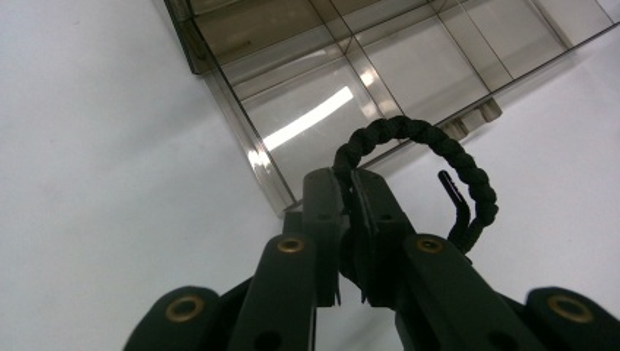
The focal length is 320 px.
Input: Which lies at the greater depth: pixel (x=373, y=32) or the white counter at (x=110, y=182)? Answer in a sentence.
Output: In terms of distance to the camera, between pixel (x=373, y=32) and the white counter at (x=110, y=182) the larger belongs to pixel (x=373, y=32).
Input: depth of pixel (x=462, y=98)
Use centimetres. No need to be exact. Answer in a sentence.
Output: Pixel (x=462, y=98) appears at a camera distance of 19 cm.
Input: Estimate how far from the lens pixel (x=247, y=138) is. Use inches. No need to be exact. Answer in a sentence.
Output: The range from the camera to pixel (x=247, y=138) is 7 in.
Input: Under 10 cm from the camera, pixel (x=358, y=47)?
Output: No
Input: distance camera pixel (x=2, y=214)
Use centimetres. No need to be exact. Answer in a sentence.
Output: The range from the camera to pixel (x=2, y=214) is 14 cm.
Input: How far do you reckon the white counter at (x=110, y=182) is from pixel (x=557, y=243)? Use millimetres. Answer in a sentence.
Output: A straight line from the white counter at (x=110, y=182) to pixel (x=557, y=243) would be 240 mm long.
